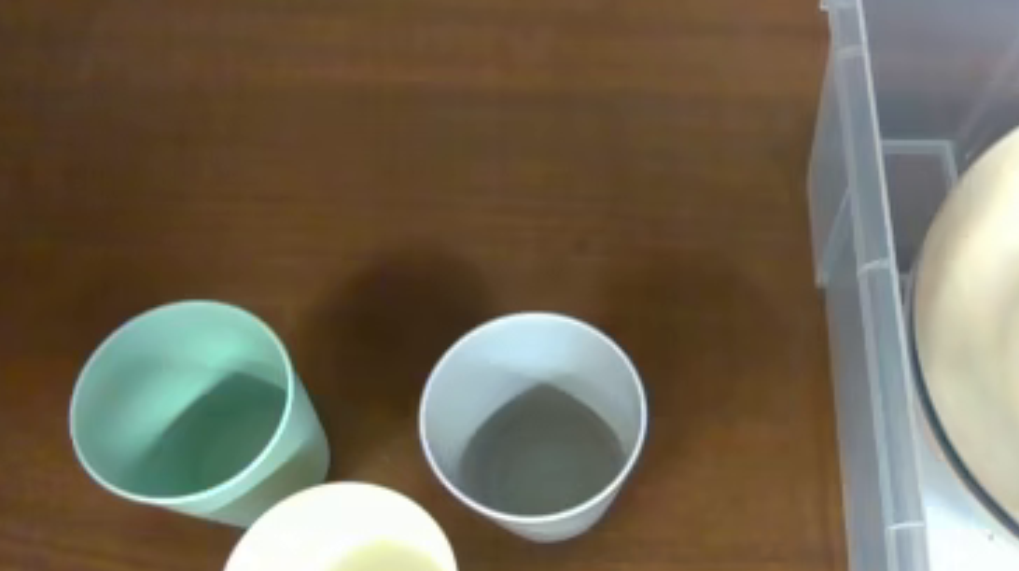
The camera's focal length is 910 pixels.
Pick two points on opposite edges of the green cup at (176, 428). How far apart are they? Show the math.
Physical size ≈ 8.0 cm
Edge pixels: (89, 472), (291, 371)
Size in pixels = √((291 - 89)² + (472 - 371)²) = 226 px
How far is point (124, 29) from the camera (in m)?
0.480
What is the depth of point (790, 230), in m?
0.435
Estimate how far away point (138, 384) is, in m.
0.342
